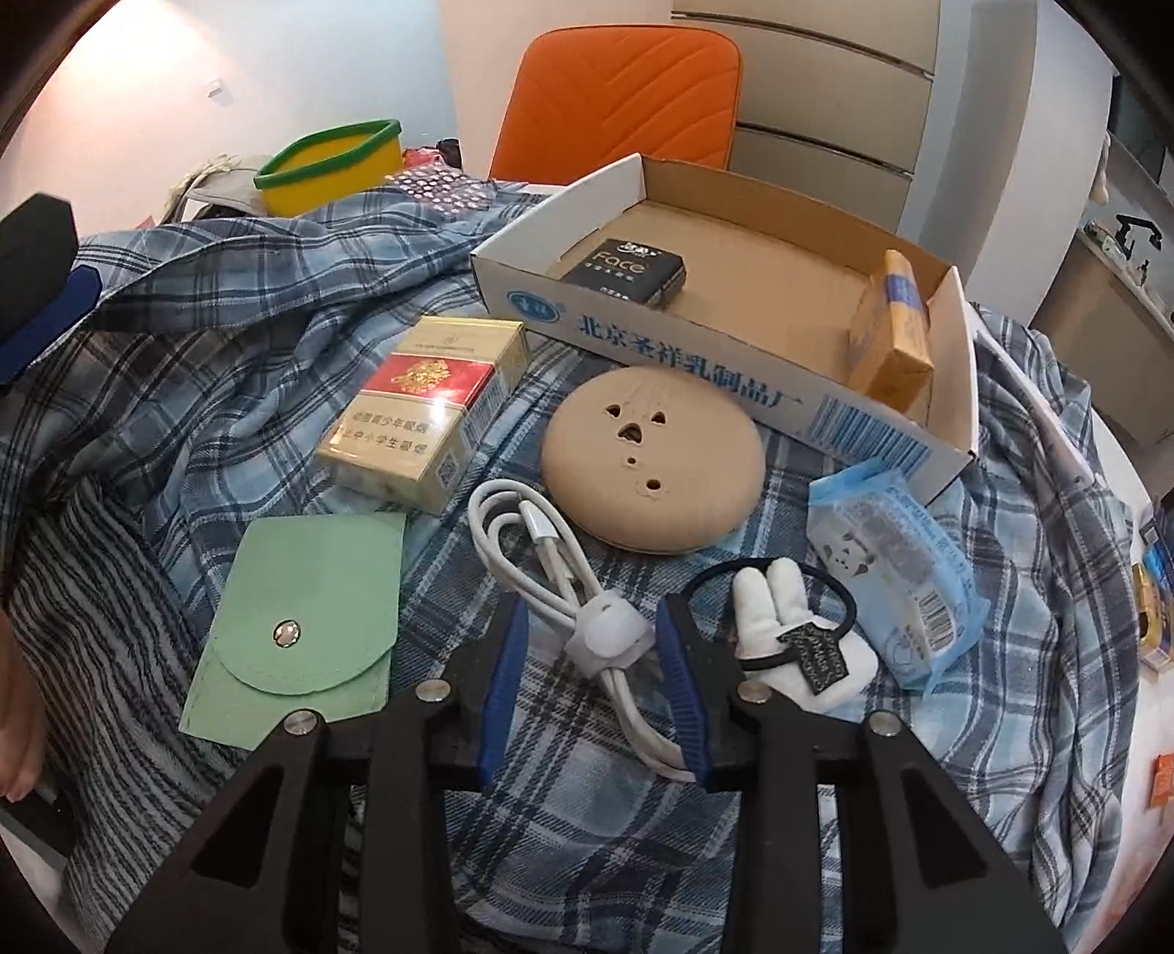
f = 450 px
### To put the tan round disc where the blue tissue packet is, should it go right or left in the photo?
Right

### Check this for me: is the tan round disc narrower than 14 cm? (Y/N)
Y

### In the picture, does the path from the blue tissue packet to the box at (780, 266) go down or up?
Up

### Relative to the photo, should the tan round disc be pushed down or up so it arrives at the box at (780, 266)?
Up

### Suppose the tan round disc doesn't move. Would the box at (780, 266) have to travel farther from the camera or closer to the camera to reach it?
Closer

